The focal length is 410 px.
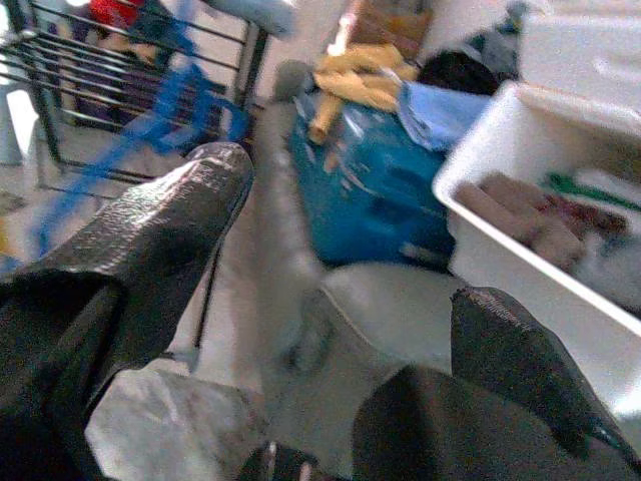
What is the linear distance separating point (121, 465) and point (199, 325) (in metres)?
0.286

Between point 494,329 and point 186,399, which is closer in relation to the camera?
point 494,329

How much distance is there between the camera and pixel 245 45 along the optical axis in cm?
101.9

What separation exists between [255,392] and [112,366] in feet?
2.990

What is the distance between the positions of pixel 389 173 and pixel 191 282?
58.5cm

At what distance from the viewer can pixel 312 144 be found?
86.7 cm

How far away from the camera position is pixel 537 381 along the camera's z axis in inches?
2.71

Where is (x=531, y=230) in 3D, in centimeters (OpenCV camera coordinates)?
(26.2, -0.5, 50.2)

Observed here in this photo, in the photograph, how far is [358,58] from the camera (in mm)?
802

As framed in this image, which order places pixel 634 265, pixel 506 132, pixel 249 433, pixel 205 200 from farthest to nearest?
pixel 249 433, pixel 506 132, pixel 634 265, pixel 205 200

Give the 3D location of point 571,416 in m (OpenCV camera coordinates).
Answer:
(0.038, 0.028, 0.061)

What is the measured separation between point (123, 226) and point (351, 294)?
0.524 meters

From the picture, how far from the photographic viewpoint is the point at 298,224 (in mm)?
830

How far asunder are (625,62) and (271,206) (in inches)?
26.41

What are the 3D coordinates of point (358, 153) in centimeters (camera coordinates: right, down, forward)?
(6.1, -13.0, 65.3)

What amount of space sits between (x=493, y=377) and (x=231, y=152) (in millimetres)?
72

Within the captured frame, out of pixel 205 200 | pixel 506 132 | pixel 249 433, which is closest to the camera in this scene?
pixel 205 200

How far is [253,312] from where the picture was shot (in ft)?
3.620

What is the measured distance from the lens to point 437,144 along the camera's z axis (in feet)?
2.100

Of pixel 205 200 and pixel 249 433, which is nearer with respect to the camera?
pixel 205 200

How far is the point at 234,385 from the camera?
0.911 metres

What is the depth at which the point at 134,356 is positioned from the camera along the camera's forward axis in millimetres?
65
